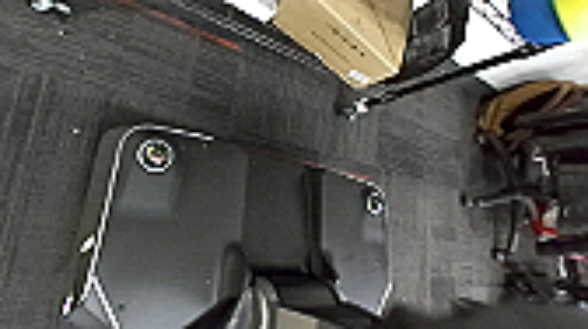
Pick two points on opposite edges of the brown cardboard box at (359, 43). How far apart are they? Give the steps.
Real size ≈ 27.4 cm
Endpoints: (299, 43), (404, 43)
Size in the image = 404 − 299 = 105 px
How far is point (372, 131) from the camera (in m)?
1.25
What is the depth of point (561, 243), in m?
1.28
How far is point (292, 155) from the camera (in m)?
1.02
